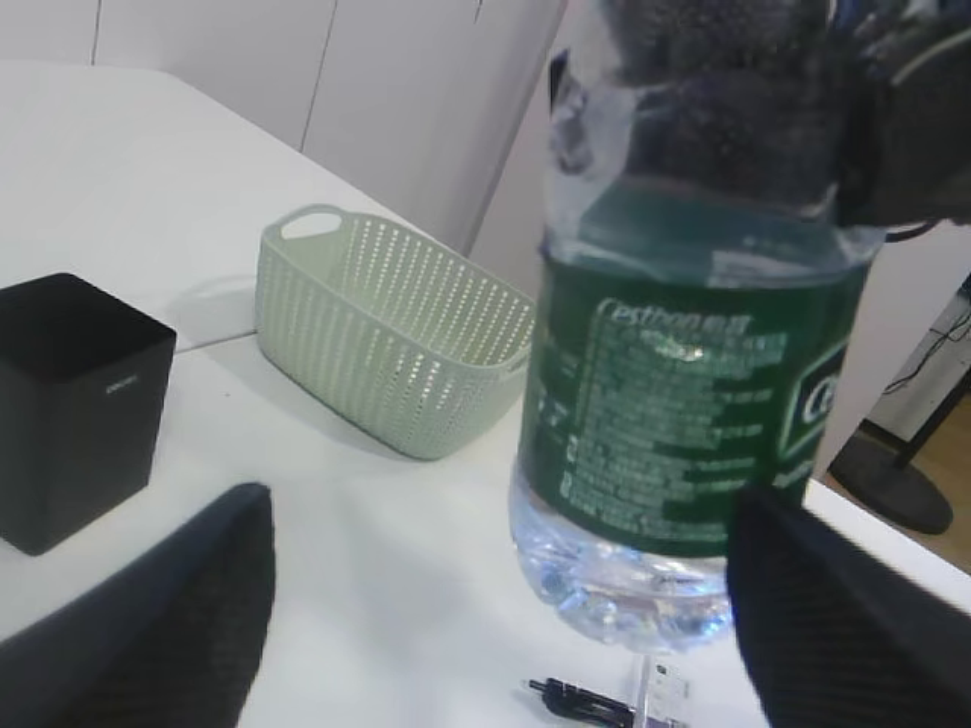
[request] Break down the path from the hand to the bottle into its three gripper-frame parts. Answer in centimeters.
[reply] Right: 2.6 cm, then up: 4.5 cm, then back: 0.8 cm
[request] Tell me whether the green label sits left of the fingers.
[reply] No
[request] camera to the green label distance pls
Answer in centimeters.
[reply] Around 10.3 cm
